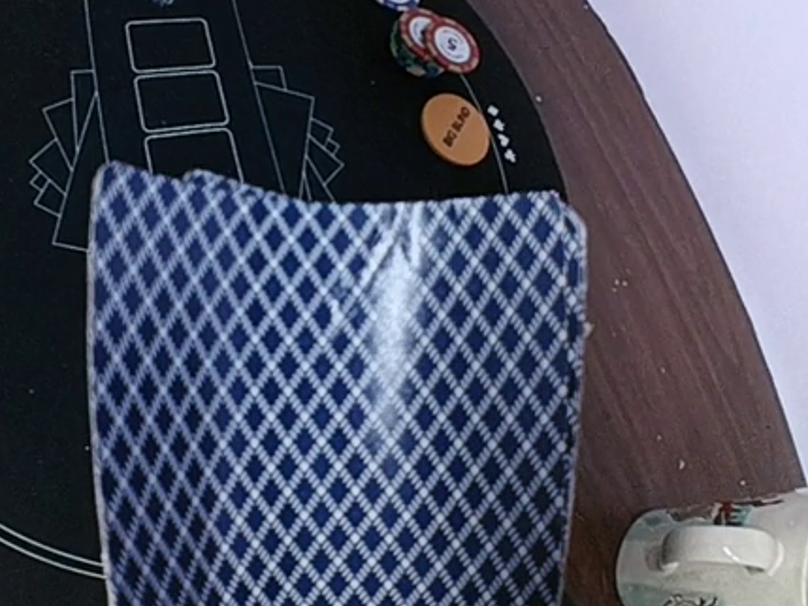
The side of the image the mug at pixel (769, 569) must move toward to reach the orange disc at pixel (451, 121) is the left.
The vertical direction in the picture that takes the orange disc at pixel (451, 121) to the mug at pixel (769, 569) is down.
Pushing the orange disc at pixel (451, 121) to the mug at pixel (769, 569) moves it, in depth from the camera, closer
